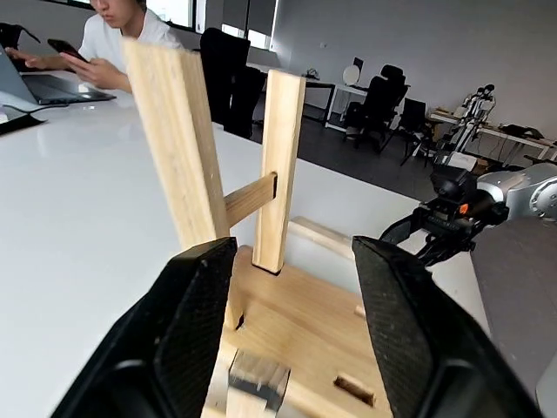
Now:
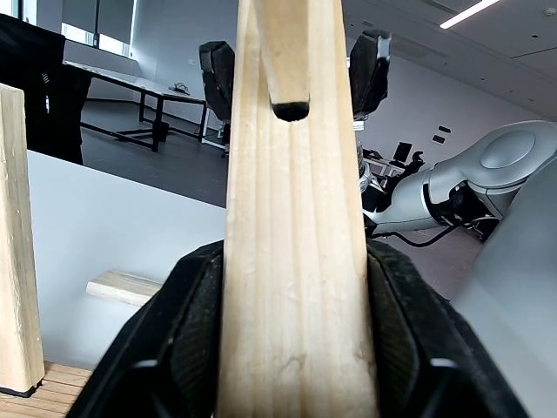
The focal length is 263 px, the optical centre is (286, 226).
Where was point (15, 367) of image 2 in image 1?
[274, 255]
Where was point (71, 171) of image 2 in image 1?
[255, 147]
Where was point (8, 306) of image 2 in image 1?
[280, 216]
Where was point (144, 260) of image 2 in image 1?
[314, 214]
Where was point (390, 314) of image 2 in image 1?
on the gripper
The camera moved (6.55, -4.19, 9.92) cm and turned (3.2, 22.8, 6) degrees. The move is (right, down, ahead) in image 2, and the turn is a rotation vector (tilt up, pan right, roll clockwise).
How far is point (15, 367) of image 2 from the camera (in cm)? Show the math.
Match in image 1: (274, 255)
Lens distortion: too large to triangulate
Depth by eye: about 18.9 cm
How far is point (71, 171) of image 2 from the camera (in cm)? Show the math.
Match in image 1: (255, 147)
Lens distortion: small
Corrected for the turn = (255, 147) rotated by (-3.2, -22.8, -6) degrees = (130, 163)
Parallax in x = 130 - 71 = 59 px
Pixels from centre = 130 - 286 = -156 px
Depth = (focal length * move right - pixels from centre * move ahead) / parallax = (263 * 6.55 - (-156) * 9.92) / 59 = (1722.65 - (-1547.52)) / 59 = 3270.17 / 59 = 55.4 cm
